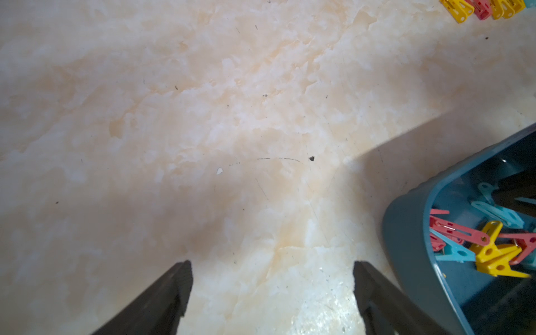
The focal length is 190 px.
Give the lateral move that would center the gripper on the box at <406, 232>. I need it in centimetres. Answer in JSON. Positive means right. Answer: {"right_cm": 11.7}
